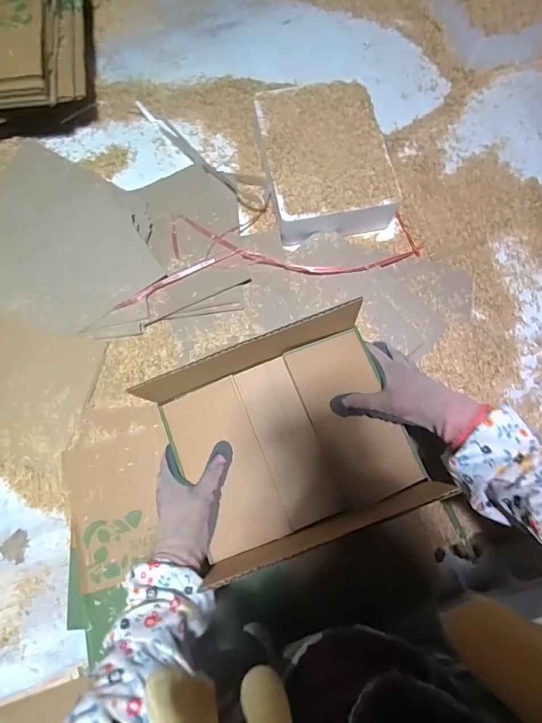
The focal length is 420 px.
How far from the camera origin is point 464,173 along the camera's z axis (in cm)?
71.5

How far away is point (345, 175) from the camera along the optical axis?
0.624 meters

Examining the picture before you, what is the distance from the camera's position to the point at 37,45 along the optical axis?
0.625 m

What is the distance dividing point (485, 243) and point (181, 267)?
1.602 feet

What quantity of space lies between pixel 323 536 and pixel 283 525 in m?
0.047

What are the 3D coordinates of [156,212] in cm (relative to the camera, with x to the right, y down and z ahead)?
(-18.2, -23.8, 66.6)

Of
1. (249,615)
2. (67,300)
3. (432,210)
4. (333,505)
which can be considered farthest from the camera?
(432,210)

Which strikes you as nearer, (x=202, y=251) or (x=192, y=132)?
(x=202, y=251)

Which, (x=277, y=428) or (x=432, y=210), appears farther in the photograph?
(x=432, y=210)

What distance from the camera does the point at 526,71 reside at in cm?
77.7

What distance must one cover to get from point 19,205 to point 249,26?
0.549 meters

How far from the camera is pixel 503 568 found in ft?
1.782

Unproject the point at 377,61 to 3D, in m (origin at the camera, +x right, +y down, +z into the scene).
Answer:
(0.199, -0.561, 0.782)

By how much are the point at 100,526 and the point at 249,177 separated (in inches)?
22.30

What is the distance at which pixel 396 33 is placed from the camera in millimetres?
797

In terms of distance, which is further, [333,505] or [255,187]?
[255,187]

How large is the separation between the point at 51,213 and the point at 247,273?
0.332 meters

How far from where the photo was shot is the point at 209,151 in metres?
0.723

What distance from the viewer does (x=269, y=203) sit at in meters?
0.685

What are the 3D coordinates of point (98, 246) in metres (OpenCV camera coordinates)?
(-0.269, -0.178, 0.651)

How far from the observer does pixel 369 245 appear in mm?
680

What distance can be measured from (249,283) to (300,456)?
0.948 ft

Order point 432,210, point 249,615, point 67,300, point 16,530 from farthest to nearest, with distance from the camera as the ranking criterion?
point 432,210 → point 67,300 → point 16,530 → point 249,615
